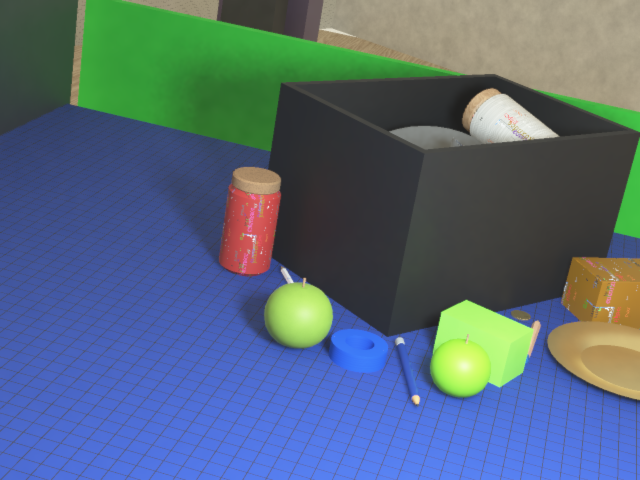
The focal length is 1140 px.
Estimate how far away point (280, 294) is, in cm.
120.6
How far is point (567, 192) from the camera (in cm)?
139.5
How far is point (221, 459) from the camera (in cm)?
101.2
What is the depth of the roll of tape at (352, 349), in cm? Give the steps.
True size ≈ 6.0 cm
Endpoints: (330, 345), (386, 356)
Apparent size = √((386 - 330)² + (356 - 345)²) = 57 px
Depth = focal length · true size / apparent size = 1140 · 6.0 / 57 = 120.0 cm
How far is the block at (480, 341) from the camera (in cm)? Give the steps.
True size ≈ 10.1 cm
Endpoints: (439, 324), (525, 361)
Apparent size = √((525 - 439)² + (361 - 324)²) = 94 px
Depth = focal length · true size / apparent size = 1140 · 10.1 / 94 = 122.5 cm
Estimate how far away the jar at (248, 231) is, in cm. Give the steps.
True size ≈ 13.0 cm
Endpoints: (243, 275), (257, 168)
Apparent size = √((257 - 243)² + (275 - 168)²) = 108 px
Depth = focal length · true size / apparent size = 1140 · 13.0 / 108 = 137.2 cm
